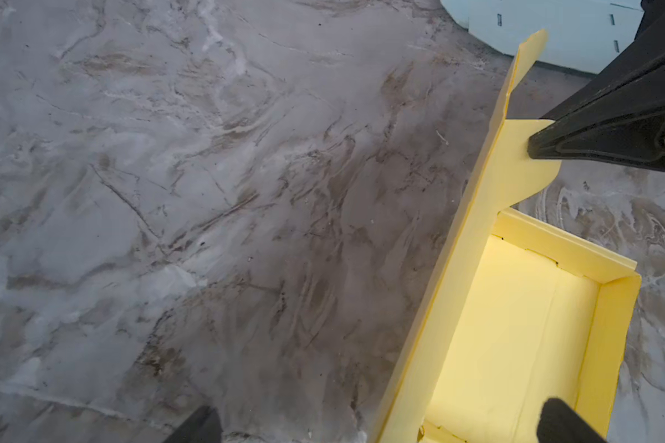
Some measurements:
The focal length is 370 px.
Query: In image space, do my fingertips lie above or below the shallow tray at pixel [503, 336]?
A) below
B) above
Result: A
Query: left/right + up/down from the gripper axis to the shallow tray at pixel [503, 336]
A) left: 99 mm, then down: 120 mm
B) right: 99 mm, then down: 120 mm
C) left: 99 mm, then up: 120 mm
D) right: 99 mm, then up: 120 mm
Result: B
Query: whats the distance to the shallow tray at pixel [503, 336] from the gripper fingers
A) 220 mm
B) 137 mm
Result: A
